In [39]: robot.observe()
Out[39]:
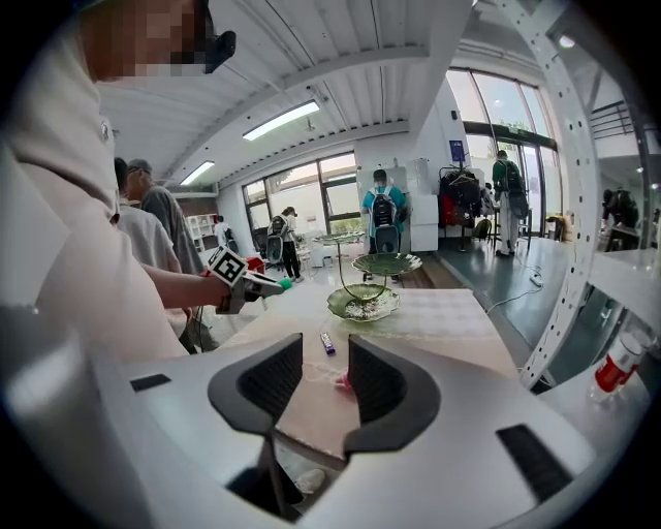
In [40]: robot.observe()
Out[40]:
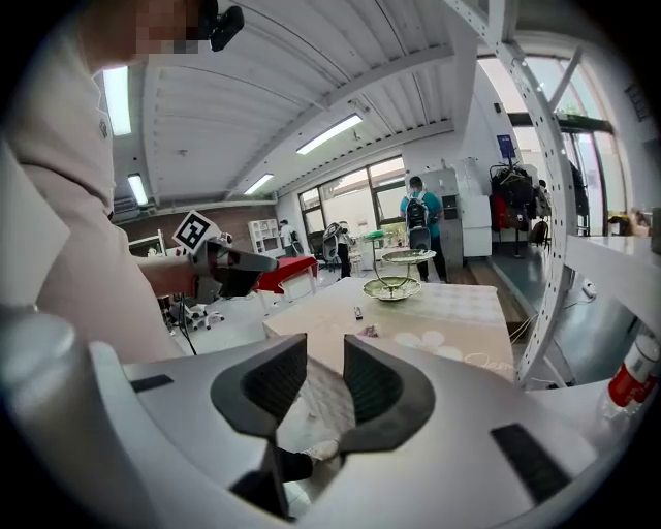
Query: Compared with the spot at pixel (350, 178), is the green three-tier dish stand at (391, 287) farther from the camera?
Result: No
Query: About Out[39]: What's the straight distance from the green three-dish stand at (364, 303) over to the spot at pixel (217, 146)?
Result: 3.72 metres
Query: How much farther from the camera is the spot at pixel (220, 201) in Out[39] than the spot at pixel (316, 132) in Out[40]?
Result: 2.04 metres
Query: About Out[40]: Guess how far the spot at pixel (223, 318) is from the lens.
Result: 2.31 metres
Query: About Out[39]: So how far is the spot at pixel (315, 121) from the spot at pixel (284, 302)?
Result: 3.22 metres
